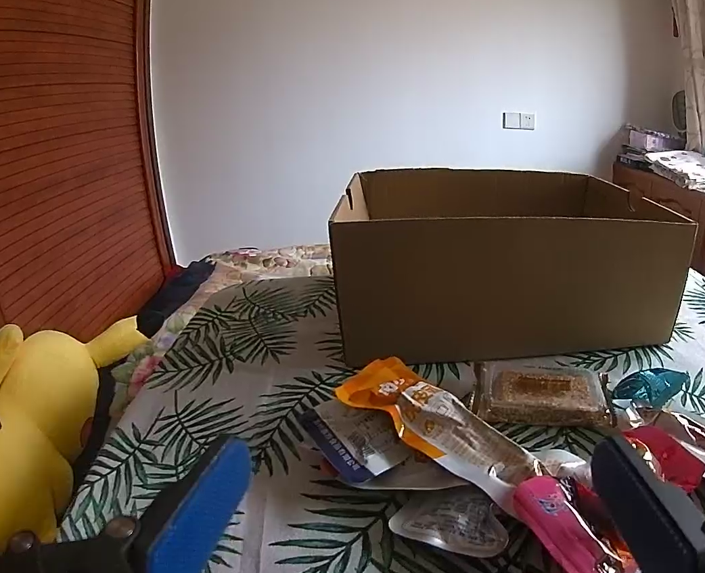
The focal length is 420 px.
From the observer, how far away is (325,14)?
5.843 ft

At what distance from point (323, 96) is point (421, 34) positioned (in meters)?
0.588

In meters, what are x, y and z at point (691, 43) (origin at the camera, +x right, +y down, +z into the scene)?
(1.591, -1.291, 1.275)

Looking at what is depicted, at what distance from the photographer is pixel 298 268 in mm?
1274

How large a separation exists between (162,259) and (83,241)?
398 mm

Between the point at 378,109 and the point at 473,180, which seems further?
the point at 378,109

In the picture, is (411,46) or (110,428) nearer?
(110,428)

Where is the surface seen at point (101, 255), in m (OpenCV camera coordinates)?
(-0.646, -0.090, 0.919)

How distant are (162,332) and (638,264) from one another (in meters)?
0.827

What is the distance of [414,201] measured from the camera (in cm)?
51.0

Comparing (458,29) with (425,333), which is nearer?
(425,333)

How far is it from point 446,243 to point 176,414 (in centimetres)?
24.7

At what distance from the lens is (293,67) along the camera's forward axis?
190.4 centimetres

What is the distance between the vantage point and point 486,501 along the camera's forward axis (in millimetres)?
182

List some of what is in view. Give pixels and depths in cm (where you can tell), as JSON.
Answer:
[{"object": "pink packet", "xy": [568, 530], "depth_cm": 14.7}, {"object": "wooden wardrobe", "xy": [21, 140]}, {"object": "orange pouch", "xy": [419, 412], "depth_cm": 22.8}, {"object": "sesame bar", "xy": [544, 395], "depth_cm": 25.6}, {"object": "yellow plush toy", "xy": [21, 439]}, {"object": "teal wrapper", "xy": [647, 385], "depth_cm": 22.6}]

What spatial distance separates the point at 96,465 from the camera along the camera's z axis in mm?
245

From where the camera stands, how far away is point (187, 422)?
0.292 meters

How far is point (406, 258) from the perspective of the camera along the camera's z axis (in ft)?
0.964
